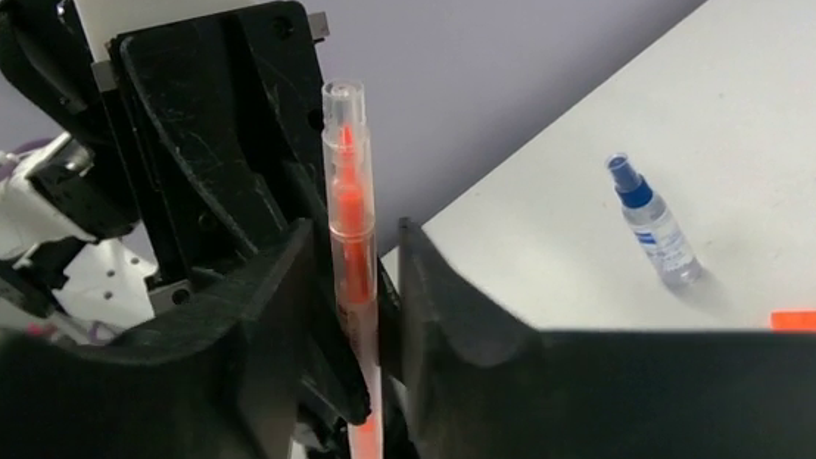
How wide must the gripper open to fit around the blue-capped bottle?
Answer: roughly 30mm
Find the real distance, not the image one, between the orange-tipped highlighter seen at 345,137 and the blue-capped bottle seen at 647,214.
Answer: Looks like 378mm.
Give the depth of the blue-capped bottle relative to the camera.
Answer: I'd estimate 423mm.
